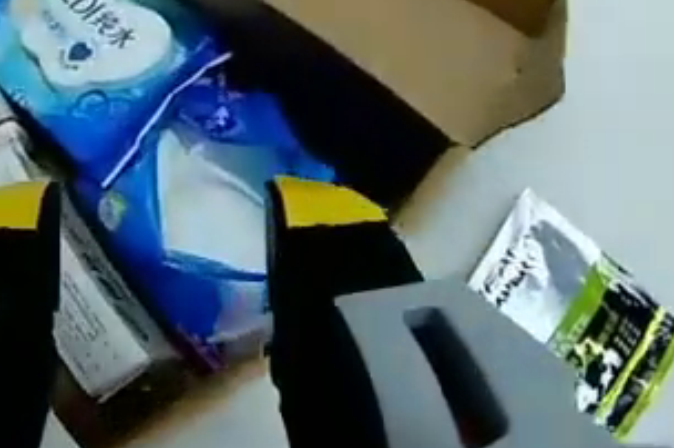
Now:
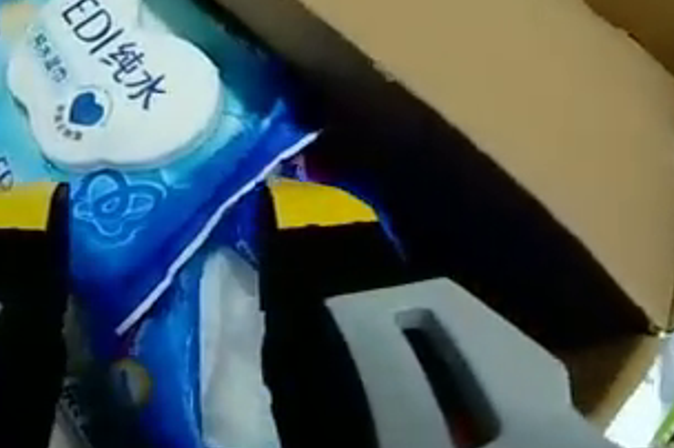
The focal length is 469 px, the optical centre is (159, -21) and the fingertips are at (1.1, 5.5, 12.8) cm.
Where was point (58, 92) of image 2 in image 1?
[60, 42]
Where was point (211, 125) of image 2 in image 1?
[166, 58]
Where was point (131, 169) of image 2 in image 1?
[112, 88]
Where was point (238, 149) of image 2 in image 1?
[181, 68]
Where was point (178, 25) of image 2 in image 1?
out of view
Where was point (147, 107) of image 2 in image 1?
[122, 48]
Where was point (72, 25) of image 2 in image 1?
[68, 3]
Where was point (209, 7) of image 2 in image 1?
out of view
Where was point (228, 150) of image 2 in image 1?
[176, 71]
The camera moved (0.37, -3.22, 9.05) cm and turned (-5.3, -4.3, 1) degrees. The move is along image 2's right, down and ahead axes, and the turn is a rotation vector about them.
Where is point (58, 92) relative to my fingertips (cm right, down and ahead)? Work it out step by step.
Match in image 1: (60, 42)
Lens distortion: small
Without the rotation = (60, 42) rotated by (5.3, 4.3, -1) degrees = (98, -1)
Disparity in y = -1 - 92 = -93 px
Pixels from centre = -1 - (-21) = 20 px
Depth = (focal length * move down - pixels from centre * move ahead) / disparity = (469 * (-3.22) - 20 * 9.05) / (-93) = (-1510.18 - 181) / (-93) = -1691.18 / (-93) = 18.2 cm
Right of the camera ~ -4.1 cm
Down from the camera ~ 4.6 cm
Offset = (right, down, depth) - fingertips = (-4.1, 4.6, 18.2) - (1.1, 5.5, 12.8) = (-5.2, -0.9, 5.4) cm
Between the fingers? no
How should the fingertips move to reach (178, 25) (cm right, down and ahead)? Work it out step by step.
Match in image 1: out of view, so can't triangulate
Estimated depth ~ 19.1 cm
Right of the camera = (x - centre x) * depth / focal length = (178 - 159) * 19.1 / 469 = 0.8 cm
Down from the camera = (y - centre y) * depth / focal length = (25 - (-21)) * 19.1 / 469 = 1.9 cm
Offset = (right, down, depth) - fingertips = (0.8, 1.9, 19.1) - (1.1, 5.5, 12.8) = (-0.3, -3.6, 6.3) cm
Between the fingers? no
